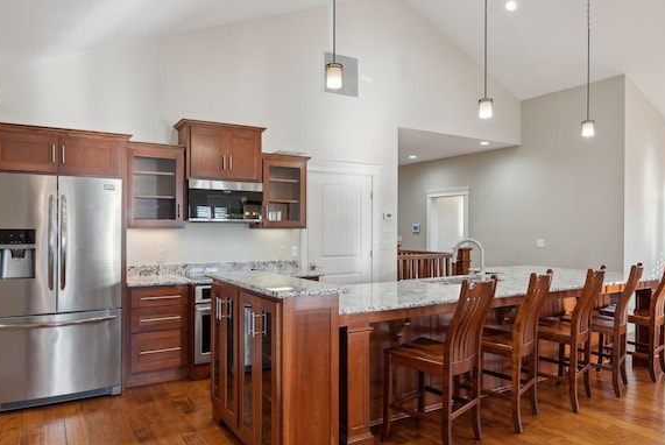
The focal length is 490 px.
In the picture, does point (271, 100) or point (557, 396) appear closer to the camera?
point (557, 396)

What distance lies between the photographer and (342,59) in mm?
5957

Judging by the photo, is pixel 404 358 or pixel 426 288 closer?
pixel 404 358

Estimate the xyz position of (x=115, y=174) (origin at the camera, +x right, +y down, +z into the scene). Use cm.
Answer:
(-178, -40, 412)

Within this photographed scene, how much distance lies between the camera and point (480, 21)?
20.7 ft

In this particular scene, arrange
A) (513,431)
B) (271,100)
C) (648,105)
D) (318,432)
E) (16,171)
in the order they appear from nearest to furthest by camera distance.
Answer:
1. (318,432)
2. (513,431)
3. (16,171)
4. (271,100)
5. (648,105)

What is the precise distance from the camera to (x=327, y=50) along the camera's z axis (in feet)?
19.2

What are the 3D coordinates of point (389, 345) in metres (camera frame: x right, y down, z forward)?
(0.38, 0.82, 3.28)

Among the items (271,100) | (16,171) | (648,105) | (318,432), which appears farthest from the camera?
(648,105)

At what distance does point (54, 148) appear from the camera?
3.91m

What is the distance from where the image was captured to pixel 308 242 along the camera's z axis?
5.71 m

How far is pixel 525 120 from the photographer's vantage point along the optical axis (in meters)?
7.41

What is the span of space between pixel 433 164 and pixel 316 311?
7.03 meters

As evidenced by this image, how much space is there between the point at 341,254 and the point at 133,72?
2.96 m

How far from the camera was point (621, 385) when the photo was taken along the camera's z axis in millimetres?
4133

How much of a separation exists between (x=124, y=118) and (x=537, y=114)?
18.4 ft

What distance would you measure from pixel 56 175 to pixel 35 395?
168 centimetres

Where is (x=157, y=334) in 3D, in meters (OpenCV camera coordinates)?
(-1.52, 0.98, 4.33)

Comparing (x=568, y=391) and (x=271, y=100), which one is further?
(x=271, y=100)

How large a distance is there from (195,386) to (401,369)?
1.95 meters

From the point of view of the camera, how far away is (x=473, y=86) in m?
7.05

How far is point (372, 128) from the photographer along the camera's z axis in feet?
20.4

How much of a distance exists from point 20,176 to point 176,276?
63.4 inches
